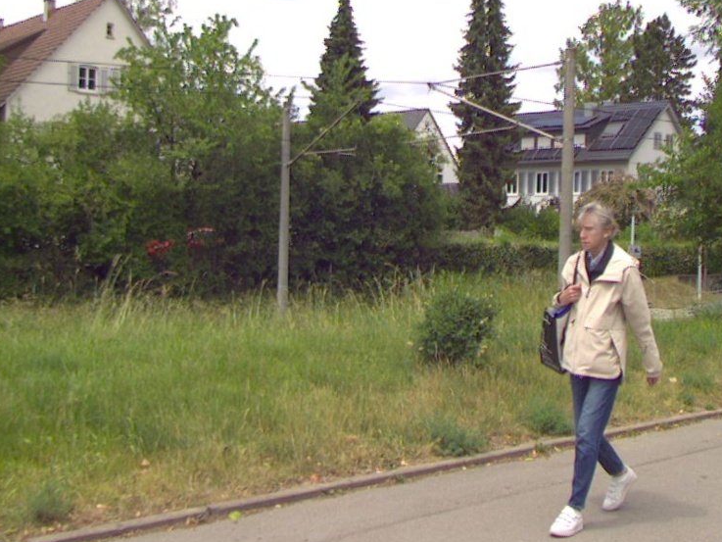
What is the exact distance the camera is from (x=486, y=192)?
53.6 metres

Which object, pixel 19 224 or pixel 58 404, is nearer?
pixel 58 404

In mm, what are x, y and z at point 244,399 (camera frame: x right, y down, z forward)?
(-848, 892, 7003)

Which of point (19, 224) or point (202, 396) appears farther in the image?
point (19, 224)

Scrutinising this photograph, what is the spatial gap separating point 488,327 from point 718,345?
13.5 ft

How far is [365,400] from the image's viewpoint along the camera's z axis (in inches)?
289

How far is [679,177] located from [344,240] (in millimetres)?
18316

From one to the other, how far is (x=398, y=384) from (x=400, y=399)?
1.63 ft

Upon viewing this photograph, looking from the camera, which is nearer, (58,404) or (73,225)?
(58,404)

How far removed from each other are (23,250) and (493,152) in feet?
99.4

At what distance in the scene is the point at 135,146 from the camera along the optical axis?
1220 inches

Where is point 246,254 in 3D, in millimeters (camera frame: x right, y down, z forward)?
(-3975, -560, 33321)

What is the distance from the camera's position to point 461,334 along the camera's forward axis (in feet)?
28.9

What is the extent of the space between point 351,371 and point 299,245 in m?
26.6

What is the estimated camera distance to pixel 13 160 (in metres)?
28.0

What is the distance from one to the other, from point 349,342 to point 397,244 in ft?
88.3

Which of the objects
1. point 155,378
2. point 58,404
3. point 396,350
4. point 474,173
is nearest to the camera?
point 58,404

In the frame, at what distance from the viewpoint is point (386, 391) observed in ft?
25.5

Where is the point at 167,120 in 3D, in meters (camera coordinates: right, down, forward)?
(-6.36, -4.72, 31.32)

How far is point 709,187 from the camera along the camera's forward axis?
20.2 metres

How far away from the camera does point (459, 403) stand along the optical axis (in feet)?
25.0

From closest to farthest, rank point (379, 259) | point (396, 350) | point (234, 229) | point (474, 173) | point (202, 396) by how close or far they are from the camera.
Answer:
point (202, 396)
point (396, 350)
point (234, 229)
point (379, 259)
point (474, 173)

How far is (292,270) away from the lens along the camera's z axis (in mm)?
34676
